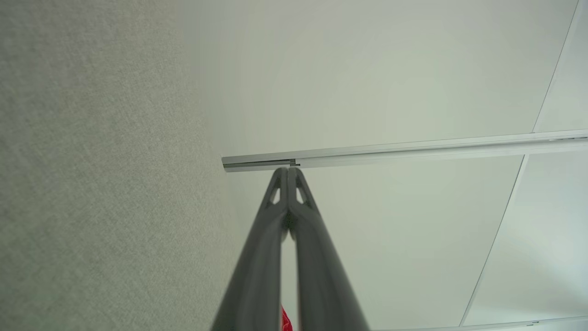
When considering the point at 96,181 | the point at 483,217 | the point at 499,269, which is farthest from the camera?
the point at 499,269

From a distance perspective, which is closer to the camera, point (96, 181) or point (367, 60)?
point (96, 181)

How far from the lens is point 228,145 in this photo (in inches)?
28.59

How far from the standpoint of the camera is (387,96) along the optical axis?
25.35 inches

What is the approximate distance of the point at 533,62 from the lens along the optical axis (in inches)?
22.97

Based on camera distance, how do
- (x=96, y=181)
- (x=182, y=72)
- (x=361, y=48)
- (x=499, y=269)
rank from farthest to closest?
(x=499, y=269)
(x=361, y=48)
(x=182, y=72)
(x=96, y=181)

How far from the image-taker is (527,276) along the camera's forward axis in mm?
884

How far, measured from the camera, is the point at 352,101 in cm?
65.4

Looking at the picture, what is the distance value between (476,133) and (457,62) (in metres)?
0.230

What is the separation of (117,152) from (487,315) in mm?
1532

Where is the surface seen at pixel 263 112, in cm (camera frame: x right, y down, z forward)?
(-8.9, -14.0, 68.0)

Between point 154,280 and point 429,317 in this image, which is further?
point 429,317

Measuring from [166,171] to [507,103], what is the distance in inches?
34.34

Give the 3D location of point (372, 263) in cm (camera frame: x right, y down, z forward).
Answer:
(32.5, 43.0, 91.8)

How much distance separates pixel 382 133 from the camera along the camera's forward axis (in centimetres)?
69.1

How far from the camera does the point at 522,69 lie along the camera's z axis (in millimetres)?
593

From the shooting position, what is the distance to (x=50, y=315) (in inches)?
4.88

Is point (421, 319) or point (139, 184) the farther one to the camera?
point (421, 319)

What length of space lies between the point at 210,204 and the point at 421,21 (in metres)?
0.656

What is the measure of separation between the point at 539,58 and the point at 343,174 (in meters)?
0.629

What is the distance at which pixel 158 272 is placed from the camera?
21.3 cm

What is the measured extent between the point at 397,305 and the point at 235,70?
3.918 feet

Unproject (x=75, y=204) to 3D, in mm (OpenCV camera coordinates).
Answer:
(-146, 30, 145)
